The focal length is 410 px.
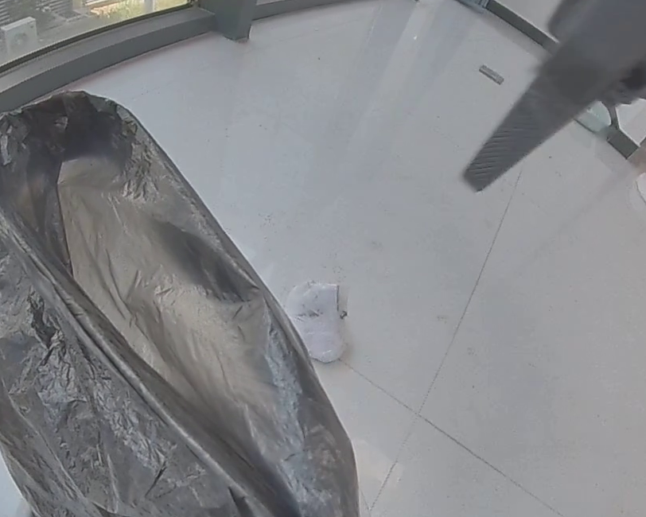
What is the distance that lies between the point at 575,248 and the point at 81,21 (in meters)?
1.331

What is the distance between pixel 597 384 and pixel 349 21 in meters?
1.442

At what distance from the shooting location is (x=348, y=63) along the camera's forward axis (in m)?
1.237

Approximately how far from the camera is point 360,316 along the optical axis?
65.7 centimetres

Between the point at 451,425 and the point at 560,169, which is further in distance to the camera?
the point at 560,169

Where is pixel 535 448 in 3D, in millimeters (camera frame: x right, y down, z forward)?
(362, 307, 601)

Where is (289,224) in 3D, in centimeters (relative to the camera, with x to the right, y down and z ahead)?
(-5.6, -5.9, 72.6)

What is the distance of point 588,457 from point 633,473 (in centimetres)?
15.0

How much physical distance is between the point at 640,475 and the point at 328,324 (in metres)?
0.737

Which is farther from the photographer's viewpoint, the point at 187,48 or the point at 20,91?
the point at 187,48

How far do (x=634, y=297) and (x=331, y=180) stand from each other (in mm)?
937

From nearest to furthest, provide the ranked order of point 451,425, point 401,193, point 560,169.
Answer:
point 451,425 < point 401,193 < point 560,169

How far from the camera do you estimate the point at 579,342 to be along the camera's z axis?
2.668 ft

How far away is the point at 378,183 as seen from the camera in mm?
890

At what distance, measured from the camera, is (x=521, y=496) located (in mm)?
537

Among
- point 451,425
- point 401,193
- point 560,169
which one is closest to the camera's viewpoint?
point 451,425

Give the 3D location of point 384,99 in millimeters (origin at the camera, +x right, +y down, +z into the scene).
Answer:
(170, -451, 1158)

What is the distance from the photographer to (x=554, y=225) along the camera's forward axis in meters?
1.079

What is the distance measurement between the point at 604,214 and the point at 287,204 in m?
1.150

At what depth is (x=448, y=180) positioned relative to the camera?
1001 mm

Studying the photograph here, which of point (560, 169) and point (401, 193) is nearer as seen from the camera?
point (401, 193)

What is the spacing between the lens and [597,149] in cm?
170.8

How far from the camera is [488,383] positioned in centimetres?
65.7
